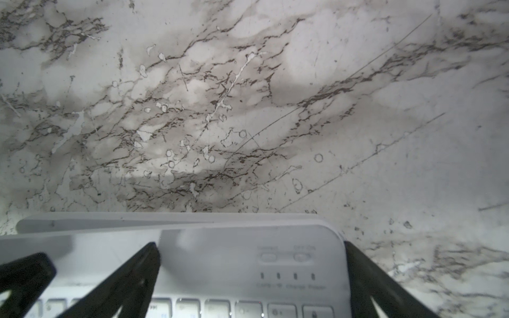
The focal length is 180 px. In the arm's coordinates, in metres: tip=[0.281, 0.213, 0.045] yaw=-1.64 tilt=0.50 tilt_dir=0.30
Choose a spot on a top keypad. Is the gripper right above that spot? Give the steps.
Top keypad: pixel (247, 262)
Where the gripper would land: (249, 256)
Error right in the picture ≈ 0.002 m
Error up in the picture ≈ 0.002 m
Picture right, in the arm's axes = (cos(yaw), sin(yaw)) = (cos(-1.64), sin(-1.64)) = (-0.069, -0.998)
Picture up, in the arm's axes = (-sin(yaw), cos(yaw)) = (0.998, -0.069)
Move = error right · picture right + error up · picture up = 0.002 · (-0.069, -0.998) + 0.002 · (0.998, -0.069) = (0.002, -0.002) m
Goal = tip + move = (0.281, 0.213) + (0.002, -0.002) = (0.283, 0.211) m
Distance to move = √(0.002² + (-0.002)²) = 0.003 m
Lined up (within 0.02 m)? 0.003 < 0.02, so yes
